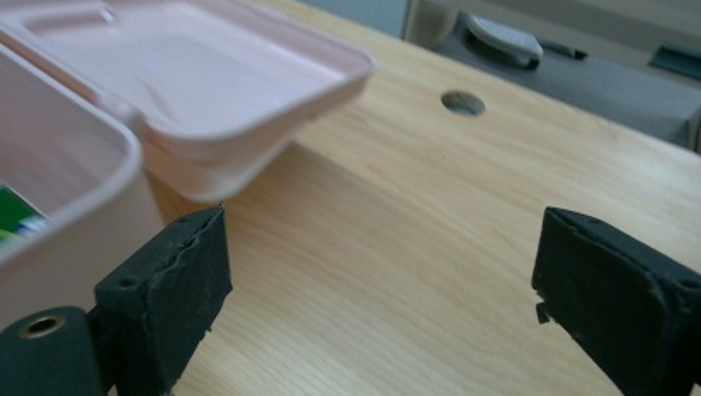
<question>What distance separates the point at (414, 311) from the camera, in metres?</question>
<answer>0.237m</answer>
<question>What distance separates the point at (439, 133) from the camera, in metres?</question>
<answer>0.371m</answer>
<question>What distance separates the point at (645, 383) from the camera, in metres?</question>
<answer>0.064m</answer>
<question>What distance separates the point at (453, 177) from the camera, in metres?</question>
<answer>0.329m</answer>
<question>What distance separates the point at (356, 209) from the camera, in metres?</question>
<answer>0.291m</answer>
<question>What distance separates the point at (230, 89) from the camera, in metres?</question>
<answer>0.236m</answer>
